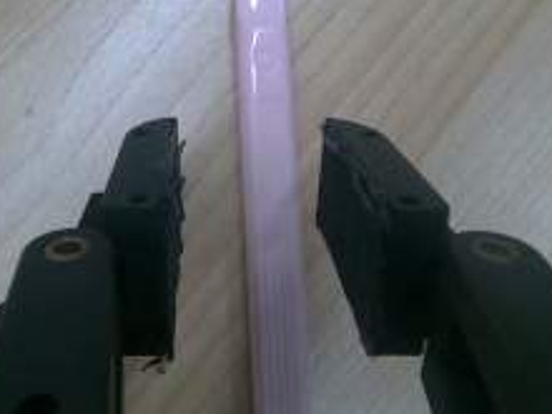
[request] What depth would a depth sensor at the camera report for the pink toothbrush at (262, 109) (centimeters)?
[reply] 12.7 centimetres
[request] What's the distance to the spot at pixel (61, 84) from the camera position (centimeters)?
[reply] 12.0 centimetres
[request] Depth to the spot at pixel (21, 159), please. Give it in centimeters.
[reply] 11.9 centimetres
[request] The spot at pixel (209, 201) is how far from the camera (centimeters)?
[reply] 12.8 centimetres
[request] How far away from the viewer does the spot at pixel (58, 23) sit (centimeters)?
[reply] 12.0 centimetres
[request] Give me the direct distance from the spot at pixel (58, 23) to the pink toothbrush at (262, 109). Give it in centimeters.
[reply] 5.2 centimetres
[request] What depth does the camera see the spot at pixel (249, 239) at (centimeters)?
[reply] 12.8 centimetres
